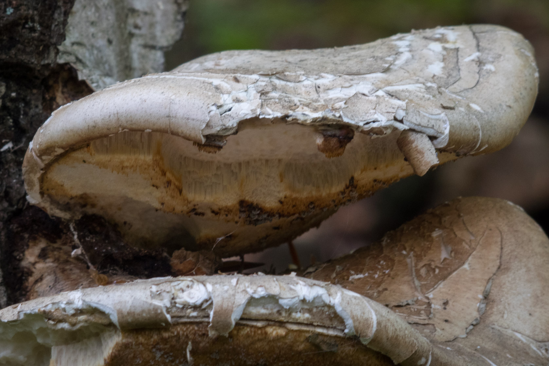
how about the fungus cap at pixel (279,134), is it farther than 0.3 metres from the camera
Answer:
no
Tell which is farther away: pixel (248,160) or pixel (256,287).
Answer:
Pixel (248,160) sits farther back.
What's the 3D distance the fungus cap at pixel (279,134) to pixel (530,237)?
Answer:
About 0.087 metres.
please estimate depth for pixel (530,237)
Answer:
Somewhere near 0.239 metres.
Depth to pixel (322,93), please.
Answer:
Close to 0.199 metres.
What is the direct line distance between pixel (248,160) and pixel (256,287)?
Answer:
Roughly 0.056 metres.
